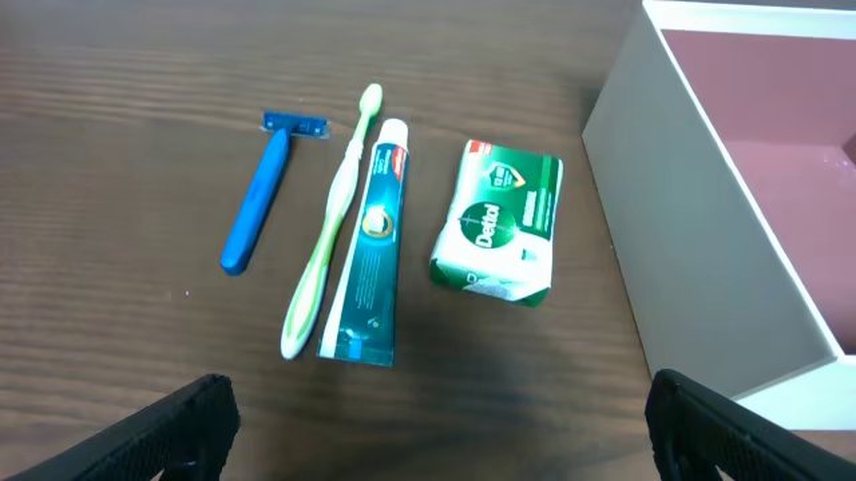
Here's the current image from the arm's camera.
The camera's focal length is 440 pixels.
For a loop over y counting up from 0 in top-left-origin pixel coordinates, which is reached first, the soap at (x=491, y=255) or the teal toothpaste tube at (x=357, y=340)?
Answer:
The soap.
Were the photo printed and hung upside down on a wall, which of the blue razor at (x=286, y=124) or the green toothbrush at (x=301, y=314) would be seen nearer the floor?
Answer:
The blue razor.
After mirroring the image horizontally, which of the two has the smaller x coordinate, the soap at (x=491, y=255) or the blue razor at (x=286, y=124)?
Answer:
The soap.
Does the blue razor at (x=286, y=124) fall inside the left half of the frame?
Answer:
Yes.
If the soap at (x=491, y=255) is dragged toward the teal toothpaste tube at (x=357, y=340), which side of the soap at (x=491, y=255) trails, right or left?
Answer:
Right.
